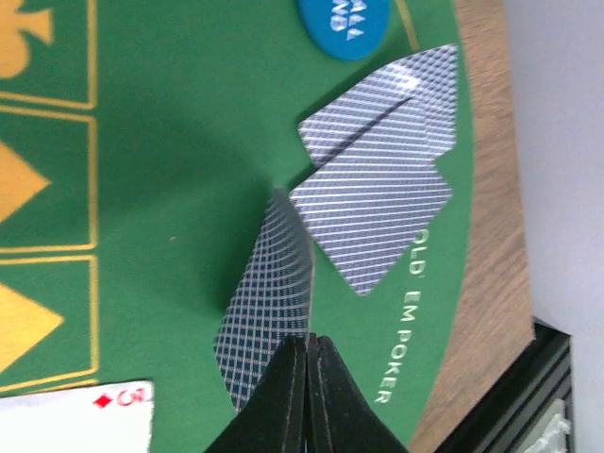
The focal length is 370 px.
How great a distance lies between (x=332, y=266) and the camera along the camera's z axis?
181 mm

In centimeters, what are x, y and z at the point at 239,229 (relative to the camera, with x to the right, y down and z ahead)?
(-2.5, 0.1, 15.1)

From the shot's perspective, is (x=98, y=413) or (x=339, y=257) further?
(x=339, y=257)

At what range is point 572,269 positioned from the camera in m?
0.331

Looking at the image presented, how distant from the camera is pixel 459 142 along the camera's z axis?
216mm

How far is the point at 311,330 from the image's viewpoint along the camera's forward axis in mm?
180

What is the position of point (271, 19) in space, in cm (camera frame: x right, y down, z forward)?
(-1.1, -8.1, 14.2)

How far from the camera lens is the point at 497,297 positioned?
0.905 feet

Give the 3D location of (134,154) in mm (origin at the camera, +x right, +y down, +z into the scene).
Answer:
(-57, -25, 125)

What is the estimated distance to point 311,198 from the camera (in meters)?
0.163

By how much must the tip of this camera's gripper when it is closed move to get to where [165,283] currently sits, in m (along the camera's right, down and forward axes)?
(-0.052, -0.013, 0.043)

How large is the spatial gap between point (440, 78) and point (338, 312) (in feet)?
0.420

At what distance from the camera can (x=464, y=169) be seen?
22.3cm

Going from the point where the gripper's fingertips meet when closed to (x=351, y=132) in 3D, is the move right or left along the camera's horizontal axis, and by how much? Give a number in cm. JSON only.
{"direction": "right", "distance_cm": 2.2}

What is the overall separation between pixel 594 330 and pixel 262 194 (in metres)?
0.368

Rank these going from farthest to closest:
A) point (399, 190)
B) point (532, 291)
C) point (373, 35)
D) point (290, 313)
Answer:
point (532, 291), point (399, 190), point (373, 35), point (290, 313)

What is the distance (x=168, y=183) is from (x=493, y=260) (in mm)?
230

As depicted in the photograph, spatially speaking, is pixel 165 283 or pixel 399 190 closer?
pixel 165 283

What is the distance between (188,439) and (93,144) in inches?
4.86

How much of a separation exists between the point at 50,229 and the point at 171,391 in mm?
77

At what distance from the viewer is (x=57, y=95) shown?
11.1 centimetres

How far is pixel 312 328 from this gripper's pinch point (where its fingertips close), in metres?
0.087

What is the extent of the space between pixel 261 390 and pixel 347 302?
12.9cm

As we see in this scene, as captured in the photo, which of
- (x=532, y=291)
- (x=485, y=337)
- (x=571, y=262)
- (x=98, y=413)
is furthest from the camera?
(x=532, y=291)

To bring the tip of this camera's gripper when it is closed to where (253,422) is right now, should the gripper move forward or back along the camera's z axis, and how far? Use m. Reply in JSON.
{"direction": "back", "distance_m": 0.039}

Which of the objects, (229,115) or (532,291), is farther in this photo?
(532,291)

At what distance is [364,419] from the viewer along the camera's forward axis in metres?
0.057
